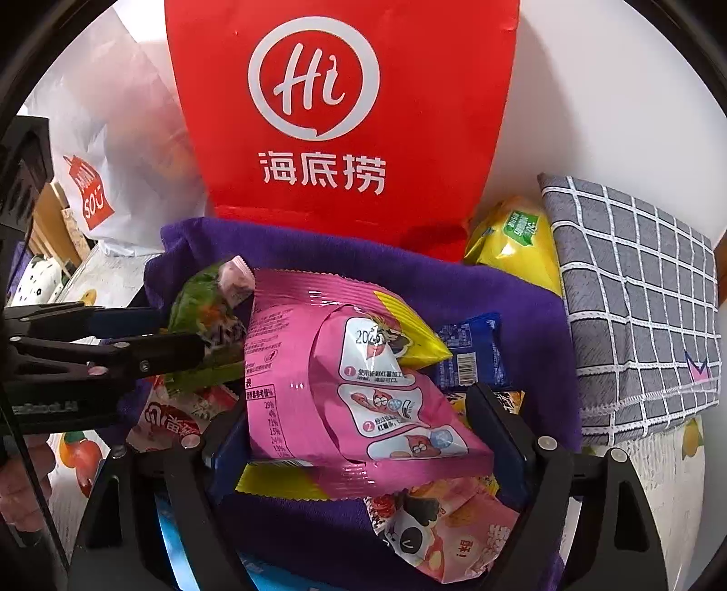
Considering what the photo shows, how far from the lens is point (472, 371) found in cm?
16.2

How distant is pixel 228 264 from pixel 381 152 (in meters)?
0.157

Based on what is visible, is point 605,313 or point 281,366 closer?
point 281,366

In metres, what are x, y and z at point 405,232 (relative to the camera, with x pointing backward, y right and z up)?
(-0.195, 0.026, 0.055)

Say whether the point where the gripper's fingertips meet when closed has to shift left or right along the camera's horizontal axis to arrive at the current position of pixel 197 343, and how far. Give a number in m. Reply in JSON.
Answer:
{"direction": "left", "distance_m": 0.087}

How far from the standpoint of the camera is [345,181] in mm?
172

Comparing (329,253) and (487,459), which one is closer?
(487,459)

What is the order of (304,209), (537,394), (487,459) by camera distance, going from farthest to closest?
(304,209) → (537,394) → (487,459)

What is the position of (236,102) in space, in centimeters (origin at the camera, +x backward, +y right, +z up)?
(-13.2, -8.8, 13.8)

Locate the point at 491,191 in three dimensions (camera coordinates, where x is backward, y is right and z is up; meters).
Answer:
(-0.256, 0.128, 0.124)

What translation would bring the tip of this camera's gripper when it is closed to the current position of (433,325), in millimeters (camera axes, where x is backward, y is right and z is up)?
(-67, 45, 25)

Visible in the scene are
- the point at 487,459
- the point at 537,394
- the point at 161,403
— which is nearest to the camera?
the point at 487,459

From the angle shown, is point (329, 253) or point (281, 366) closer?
point (281, 366)

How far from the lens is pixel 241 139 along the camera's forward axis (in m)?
0.158

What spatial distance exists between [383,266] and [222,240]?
0.147m

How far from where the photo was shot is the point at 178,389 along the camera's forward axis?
129mm

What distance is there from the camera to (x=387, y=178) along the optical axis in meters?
0.164

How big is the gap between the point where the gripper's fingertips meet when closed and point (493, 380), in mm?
82

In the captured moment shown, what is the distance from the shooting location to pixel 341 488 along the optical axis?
0.079m

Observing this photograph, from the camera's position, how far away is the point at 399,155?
14.9cm

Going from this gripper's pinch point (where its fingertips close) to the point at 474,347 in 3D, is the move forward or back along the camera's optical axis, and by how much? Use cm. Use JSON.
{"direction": "forward", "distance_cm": 4.0}

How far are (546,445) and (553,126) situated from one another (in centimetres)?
27.7

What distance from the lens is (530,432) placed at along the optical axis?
0.235 ft

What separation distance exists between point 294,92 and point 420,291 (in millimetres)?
163

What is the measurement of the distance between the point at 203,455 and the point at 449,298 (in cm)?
18.1

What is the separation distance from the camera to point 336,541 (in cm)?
11.3

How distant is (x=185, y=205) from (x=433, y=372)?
267mm
